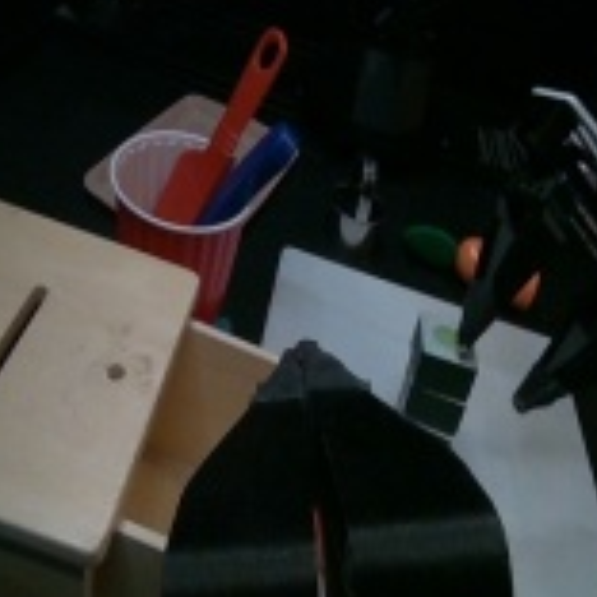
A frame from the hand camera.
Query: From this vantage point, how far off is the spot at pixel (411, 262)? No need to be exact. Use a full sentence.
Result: Relative to the camera, the spot at pixel (411, 262) sits at a depth of 55 cm.
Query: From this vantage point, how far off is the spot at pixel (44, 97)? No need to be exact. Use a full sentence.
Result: Relative to the camera, the spot at pixel (44, 97) sits at a depth of 62 cm.
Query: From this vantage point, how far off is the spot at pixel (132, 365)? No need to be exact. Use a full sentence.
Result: Relative to the camera, the spot at pixel (132, 365) sits at a depth of 26 cm.
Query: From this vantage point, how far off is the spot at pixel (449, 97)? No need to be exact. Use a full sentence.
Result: Relative to the camera, the spot at pixel (449, 97) sits at a depth of 85 cm.
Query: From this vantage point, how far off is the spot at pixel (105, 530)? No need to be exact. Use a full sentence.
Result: Relative to the camera, the spot at pixel (105, 530) sits at a depth of 21 cm.
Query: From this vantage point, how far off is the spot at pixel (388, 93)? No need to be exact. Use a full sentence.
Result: Relative to the camera, the spot at pixel (388, 93) sits at a depth of 66 cm.
